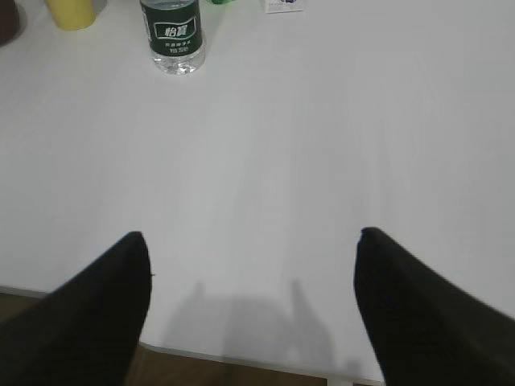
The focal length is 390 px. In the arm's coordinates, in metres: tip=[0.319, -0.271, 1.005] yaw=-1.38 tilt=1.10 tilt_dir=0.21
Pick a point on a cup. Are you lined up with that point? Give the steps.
Cup: pixel (72, 15)
Where the gripper would land if it went straight down: (262, 379)
Error right in the picture ~ -0.200 m
Error up in the picture ~ 0.362 m
Picture right, in the arm's axes = (cos(yaw), sin(yaw)) = (cos(-1.38), sin(-1.38)) = (0.190, -0.982)
Picture up, in the arm's axes = (-sin(yaw), cos(yaw)) = (0.982, 0.190)
Move = error right * picture right + error up * picture up = -0.200 * (0.190, -0.982) + 0.362 * (0.982, 0.190) = (0.317, 0.265) m
Target = tip + move = (0.319, -0.271) + (0.317, 0.265) = (0.636, -0.006) m
Distance to move = sqrt(0.317**2 + 0.265**2) = 0.413 m
Lined up (within 0.02 m)? 0.413 >= 0.02, so no
